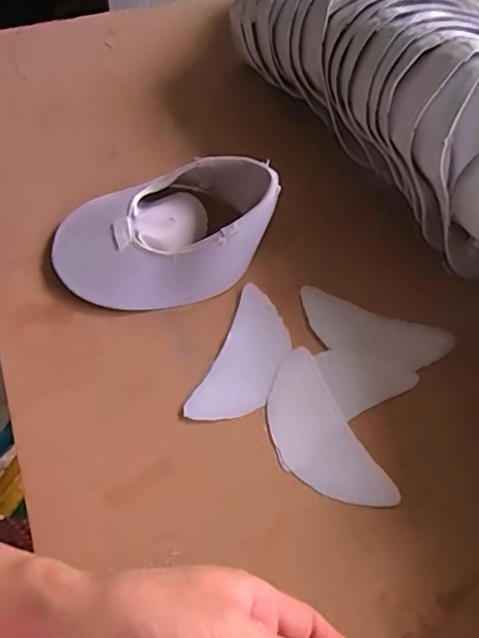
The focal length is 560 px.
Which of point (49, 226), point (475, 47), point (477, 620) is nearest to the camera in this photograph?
point (477, 620)

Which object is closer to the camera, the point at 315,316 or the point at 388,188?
the point at 315,316

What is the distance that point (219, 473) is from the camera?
348 mm

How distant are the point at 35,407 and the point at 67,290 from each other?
0.089 metres

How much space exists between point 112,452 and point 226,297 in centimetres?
13.8

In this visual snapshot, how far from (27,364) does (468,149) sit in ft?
1.075

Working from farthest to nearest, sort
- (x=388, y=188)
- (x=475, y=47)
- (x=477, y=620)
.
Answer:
1. (x=388, y=188)
2. (x=475, y=47)
3. (x=477, y=620)

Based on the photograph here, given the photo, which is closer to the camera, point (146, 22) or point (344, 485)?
point (344, 485)

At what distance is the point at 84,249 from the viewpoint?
39.9 centimetres

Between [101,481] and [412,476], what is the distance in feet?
0.624

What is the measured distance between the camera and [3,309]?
1.277ft

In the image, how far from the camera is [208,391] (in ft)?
1.216

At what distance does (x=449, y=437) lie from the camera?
378mm

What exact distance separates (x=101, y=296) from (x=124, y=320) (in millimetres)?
24

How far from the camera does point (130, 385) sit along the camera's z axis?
1.192 ft

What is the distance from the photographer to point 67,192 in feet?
1.478

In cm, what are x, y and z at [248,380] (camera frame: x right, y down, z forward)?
(0.5, 4.1, 37.8)

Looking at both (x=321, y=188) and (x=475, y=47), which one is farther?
(x=321, y=188)

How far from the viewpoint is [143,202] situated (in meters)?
0.431

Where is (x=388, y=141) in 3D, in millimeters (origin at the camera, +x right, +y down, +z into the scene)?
(107, -129, 411)

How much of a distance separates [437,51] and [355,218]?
0.152 metres

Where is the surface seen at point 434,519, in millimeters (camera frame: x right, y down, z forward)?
(114, 118, 350)

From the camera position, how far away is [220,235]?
0.386 meters
